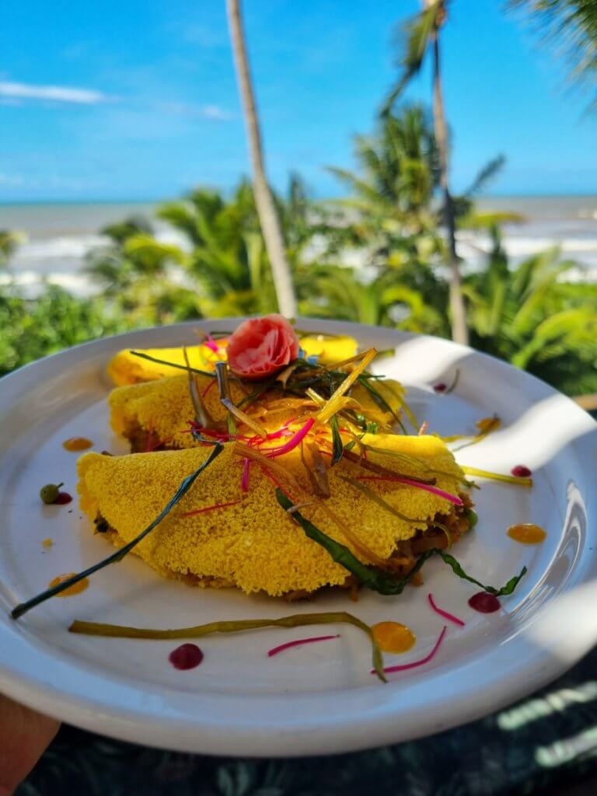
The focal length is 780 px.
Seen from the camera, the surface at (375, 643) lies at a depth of 248 millimeters.
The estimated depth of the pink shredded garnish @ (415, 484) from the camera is 300 millimeters.
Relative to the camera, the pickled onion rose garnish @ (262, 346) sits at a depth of 385 millimeters.
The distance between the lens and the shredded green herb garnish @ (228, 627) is 257 millimeters.
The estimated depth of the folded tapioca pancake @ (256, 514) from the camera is 289 millimeters.
